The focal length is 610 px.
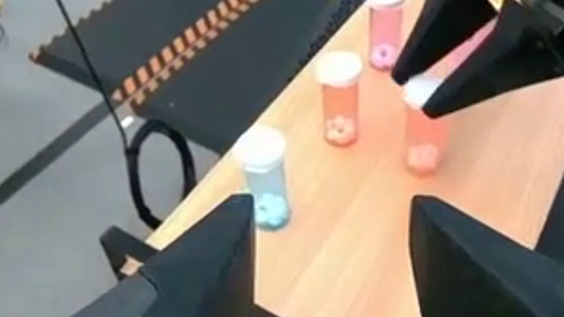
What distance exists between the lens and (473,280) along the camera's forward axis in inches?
3.24

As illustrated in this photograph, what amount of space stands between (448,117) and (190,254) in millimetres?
357

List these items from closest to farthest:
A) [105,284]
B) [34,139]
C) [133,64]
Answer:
[105,284] → [34,139] → [133,64]

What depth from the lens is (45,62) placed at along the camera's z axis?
2186mm

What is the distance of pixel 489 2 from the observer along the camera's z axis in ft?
1.14

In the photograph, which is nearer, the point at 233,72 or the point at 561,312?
the point at 561,312

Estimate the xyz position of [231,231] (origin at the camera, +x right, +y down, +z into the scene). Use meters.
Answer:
(-0.007, 0.011, 0.090)

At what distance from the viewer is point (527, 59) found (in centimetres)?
30.9

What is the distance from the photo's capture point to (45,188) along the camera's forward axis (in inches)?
69.79

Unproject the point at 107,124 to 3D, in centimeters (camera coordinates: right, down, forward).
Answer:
(-55.8, -11.0, 193.4)

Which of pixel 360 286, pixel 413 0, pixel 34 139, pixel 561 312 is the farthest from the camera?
pixel 34 139

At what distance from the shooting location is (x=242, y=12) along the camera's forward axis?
2.25 meters

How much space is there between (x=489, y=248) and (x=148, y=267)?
46 millimetres

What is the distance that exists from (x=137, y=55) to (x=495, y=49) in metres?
1.97

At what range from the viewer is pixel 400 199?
0.37 m

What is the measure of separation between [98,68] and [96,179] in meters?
0.52

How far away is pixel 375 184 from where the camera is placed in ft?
1.24

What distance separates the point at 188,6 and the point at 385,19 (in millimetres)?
2014

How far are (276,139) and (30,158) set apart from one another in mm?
1712

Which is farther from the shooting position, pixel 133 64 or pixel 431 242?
pixel 133 64

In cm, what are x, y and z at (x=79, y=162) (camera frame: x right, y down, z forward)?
(-61.2, 1.0, 183.3)

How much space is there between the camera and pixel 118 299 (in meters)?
0.07

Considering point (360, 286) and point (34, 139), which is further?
point (34, 139)
